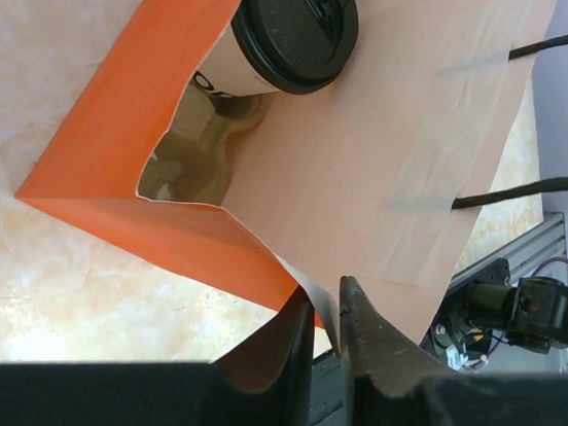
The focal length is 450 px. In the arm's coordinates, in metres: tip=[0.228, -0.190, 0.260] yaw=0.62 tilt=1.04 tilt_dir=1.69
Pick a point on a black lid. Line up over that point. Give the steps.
Black lid: at (293, 23)
Where the gripper would land: (125, 251)
Offset right in the picture ≈ 0.055 m
Offset up in the picture ≈ 0.139 m
Picture right, in the arm's axes = (cos(yaw), sin(yaw)) = (cos(0.62), sin(0.62)) = (0.814, 0.581)
Picture up, in the arm's axes = (-sin(yaw), cos(yaw)) = (-0.581, 0.814)
Move = offset right × picture right + offset up × picture up = 0.055 × (0.814, 0.581) + 0.139 × (-0.581, 0.814) = (-0.036, 0.145) m
New position = tip + move = (0.228, -0.190) + (-0.036, 0.145) = (0.192, -0.045) m
Length of the move = √((-0.036)² + 0.145²) = 0.149 m
Lined up before the move (within 0.02 m)? 0.149 ≥ 0.02, so no
